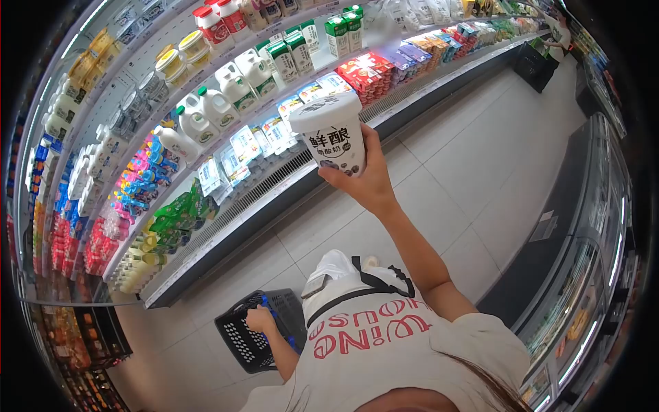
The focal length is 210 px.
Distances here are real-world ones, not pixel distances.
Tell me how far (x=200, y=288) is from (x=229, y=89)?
1.523 metres

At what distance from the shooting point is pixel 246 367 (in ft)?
2.857

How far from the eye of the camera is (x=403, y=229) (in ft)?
1.051

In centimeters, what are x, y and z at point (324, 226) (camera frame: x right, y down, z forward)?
(-2.9, 13.1, 145.8)

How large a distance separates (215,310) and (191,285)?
300 mm

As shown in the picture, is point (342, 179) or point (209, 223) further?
point (209, 223)

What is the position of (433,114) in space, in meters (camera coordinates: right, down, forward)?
(0.819, -0.726, 1.390)

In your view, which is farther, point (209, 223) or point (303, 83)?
point (209, 223)

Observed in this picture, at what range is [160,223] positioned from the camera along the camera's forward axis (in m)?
1.003

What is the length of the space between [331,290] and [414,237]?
26.2cm

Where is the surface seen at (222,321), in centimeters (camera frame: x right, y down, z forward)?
(-61.3, 65.7, 97.8)

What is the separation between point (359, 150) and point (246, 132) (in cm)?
92.6

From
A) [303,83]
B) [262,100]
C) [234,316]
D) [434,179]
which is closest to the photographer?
[262,100]

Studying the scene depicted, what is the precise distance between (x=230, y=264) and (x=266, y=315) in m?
0.999

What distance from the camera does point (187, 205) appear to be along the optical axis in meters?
0.973

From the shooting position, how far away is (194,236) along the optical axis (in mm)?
1126

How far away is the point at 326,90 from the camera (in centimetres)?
99.9

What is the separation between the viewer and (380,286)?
0.429 m

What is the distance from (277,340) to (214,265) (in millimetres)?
1067

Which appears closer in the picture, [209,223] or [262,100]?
[262,100]

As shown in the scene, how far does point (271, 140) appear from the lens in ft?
3.469

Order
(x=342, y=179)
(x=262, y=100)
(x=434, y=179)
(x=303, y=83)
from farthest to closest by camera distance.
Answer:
1. (x=434, y=179)
2. (x=303, y=83)
3. (x=262, y=100)
4. (x=342, y=179)

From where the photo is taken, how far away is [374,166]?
28.1 centimetres
